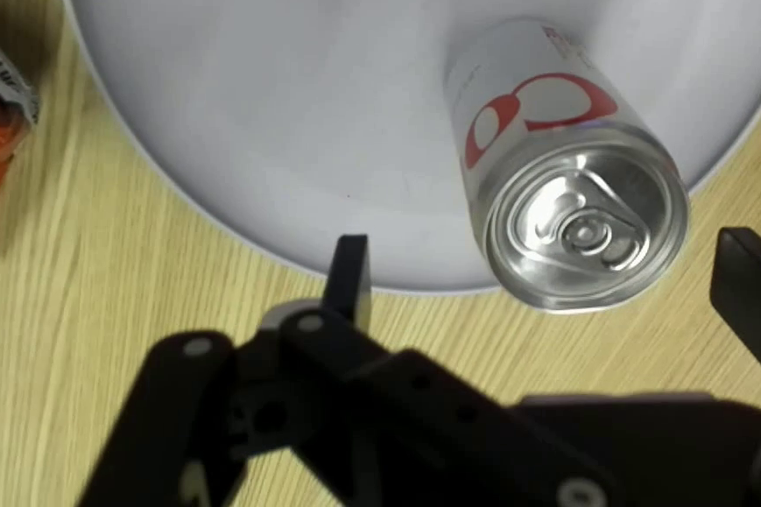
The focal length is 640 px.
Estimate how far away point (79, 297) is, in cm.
30.9
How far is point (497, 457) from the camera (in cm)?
7.4
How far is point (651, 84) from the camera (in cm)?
25.6
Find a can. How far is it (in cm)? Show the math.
Pixel: (577, 197)
Opposite edges: (474, 233), (630, 107)
Apparent span = √((630 - 474)² + (233 - 107)²) = 201 px
True span ≈ 5.3 cm
Depth = focal length × true span / apparent span = 640 × 5.3 / 201 = 16.9 cm
